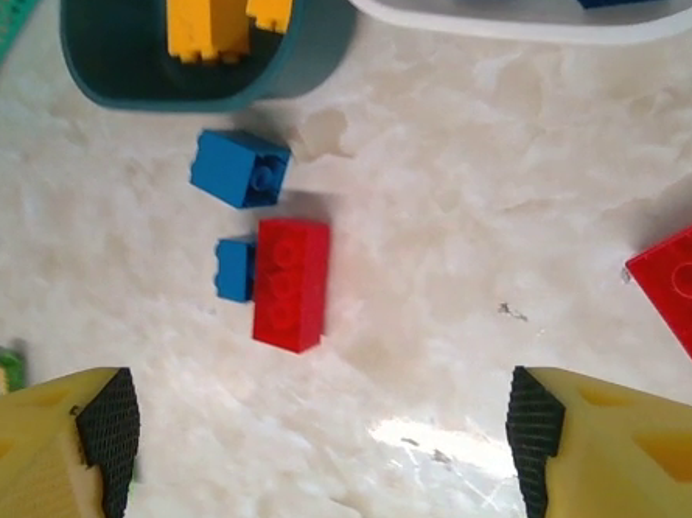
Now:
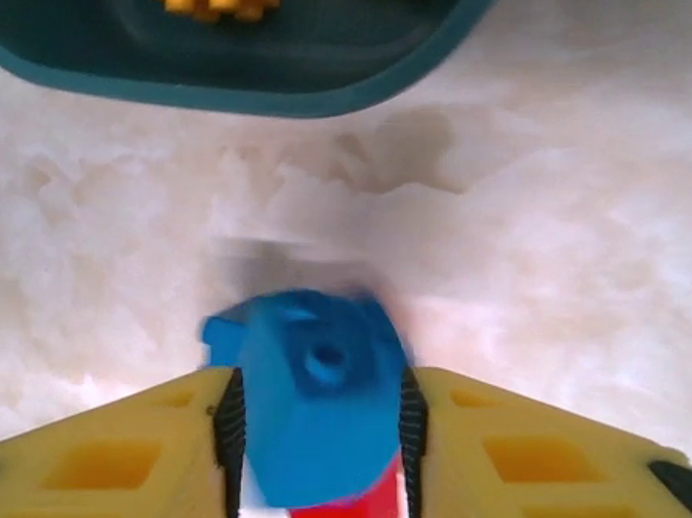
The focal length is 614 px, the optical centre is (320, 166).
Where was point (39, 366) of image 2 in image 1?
[135, 291]
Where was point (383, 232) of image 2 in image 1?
[313, 186]
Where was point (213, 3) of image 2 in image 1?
[204, 56]
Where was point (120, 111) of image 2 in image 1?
[172, 125]
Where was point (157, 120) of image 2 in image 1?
[192, 129]
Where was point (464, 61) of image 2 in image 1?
[349, 76]
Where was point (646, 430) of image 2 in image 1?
[465, 300]
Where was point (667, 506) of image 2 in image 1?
on the gripper
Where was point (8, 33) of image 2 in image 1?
[96, 83]
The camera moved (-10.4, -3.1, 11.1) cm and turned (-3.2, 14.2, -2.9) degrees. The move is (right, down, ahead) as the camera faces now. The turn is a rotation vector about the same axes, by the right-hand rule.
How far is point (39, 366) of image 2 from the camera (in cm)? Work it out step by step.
Match in image 1: (135, 291)
Lens distortion: small
Without the rotation = (135, 291) rotated by (3.2, -14.2, 2.9) degrees = (-52, 253)
Shift in y = 253 - 366 = -113 px
Pixels from centre = 253 - 166 = 87 px
Depth = (focal length * move down - pixels from centre * move ahead) / shift = (614 * (-3.1) - 87 * 11.1) / (-113) = (-1903.4 - 965.7) / (-113) = -2869.1 / (-113) = 25.4 cm
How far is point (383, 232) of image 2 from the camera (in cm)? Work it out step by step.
Match in image 1: (313, 186)
Lens distortion: small
Without the rotation = (313, 186) rotated by (3.2, -14.2, 2.9) degrees = (157, 147)
Shift in x = 157 - 383 = -226 px
Pixels from centre = 157 - 320 = -163 px
Depth = (focal length * move right - pixels from centre * move ahead) / shift = (614 * (-10.4) - (-163) * 11.1) / (-226) = (-6385.6 - (-1809.3)) / (-226) = -4576.3 / (-226) = 20.2 cm
